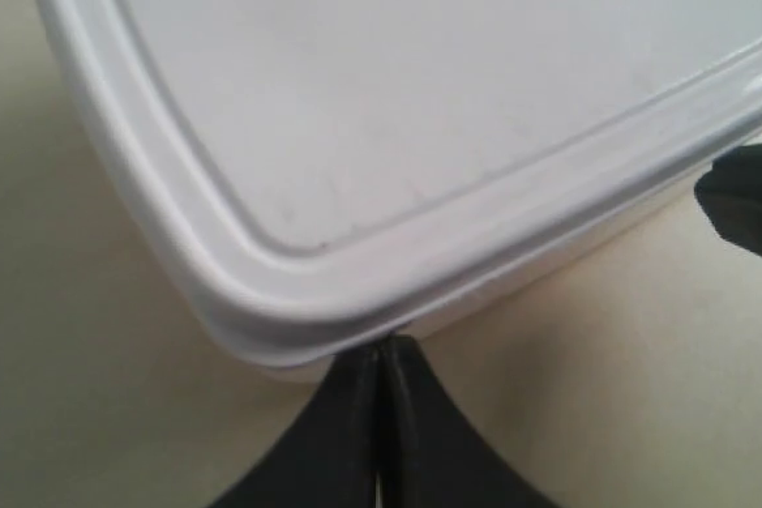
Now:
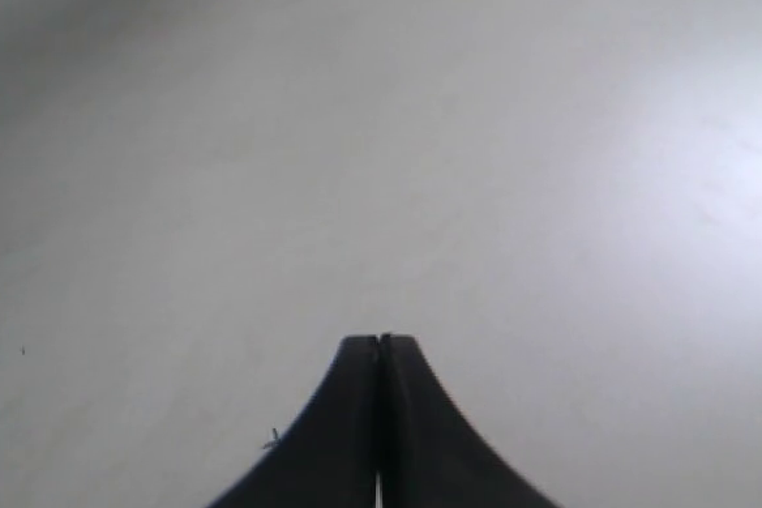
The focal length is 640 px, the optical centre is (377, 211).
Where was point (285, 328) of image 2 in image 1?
out of view
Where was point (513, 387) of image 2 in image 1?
out of view
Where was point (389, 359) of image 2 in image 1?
on the gripper
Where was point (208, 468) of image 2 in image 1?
out of view
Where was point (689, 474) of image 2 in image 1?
out of view
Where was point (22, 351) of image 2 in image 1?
out of view
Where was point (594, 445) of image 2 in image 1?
out of view
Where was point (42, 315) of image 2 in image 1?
out of view
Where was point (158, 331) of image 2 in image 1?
out of view
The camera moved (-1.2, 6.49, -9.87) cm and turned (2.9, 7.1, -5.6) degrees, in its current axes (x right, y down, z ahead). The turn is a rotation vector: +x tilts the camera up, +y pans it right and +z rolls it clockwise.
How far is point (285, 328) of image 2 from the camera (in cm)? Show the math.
Same point in image 1: out of view, so can't triangulate
Estimated depth ≈ 22.2 cm
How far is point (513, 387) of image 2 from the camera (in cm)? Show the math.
Same point in image 1: out of view, so can't triangulate
Estimated depth ≈ 23.3 cm
